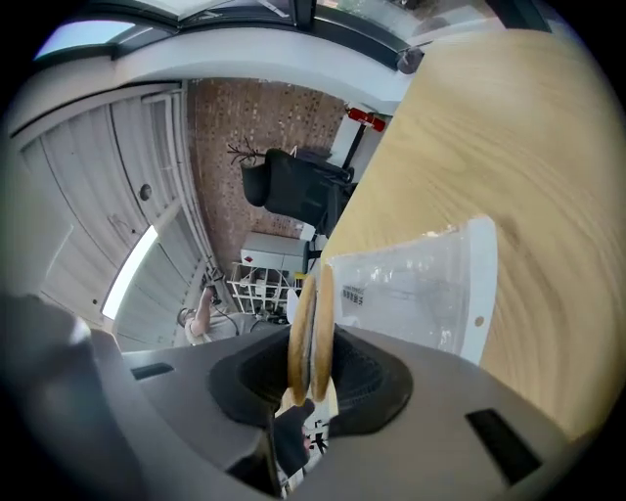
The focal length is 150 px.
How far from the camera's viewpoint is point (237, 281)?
3624 mm

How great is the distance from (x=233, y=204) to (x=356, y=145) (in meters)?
2.330

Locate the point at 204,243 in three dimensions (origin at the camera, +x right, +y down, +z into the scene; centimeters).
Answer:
(-242.0, -20.3, 283.8)

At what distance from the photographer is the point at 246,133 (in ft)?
5.345

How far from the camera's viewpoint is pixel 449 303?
104 millimetres

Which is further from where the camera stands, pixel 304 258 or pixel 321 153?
pixel 321 153

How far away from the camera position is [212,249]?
3.346 meters

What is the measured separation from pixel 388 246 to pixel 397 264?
33 mm

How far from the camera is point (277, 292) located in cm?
402.1

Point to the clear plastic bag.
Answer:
(410, 283)

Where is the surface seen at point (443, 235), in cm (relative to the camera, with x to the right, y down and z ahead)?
(12.7, -1.7, 11.9)

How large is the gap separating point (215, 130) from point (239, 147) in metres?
0.431

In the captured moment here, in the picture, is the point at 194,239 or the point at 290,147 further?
the point at 194,239

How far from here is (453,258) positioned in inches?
4.21

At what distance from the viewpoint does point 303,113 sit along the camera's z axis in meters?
1.509

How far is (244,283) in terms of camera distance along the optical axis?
11.497ft

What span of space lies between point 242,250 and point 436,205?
294.9cm

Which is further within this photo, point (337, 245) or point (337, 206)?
point (337, 206)
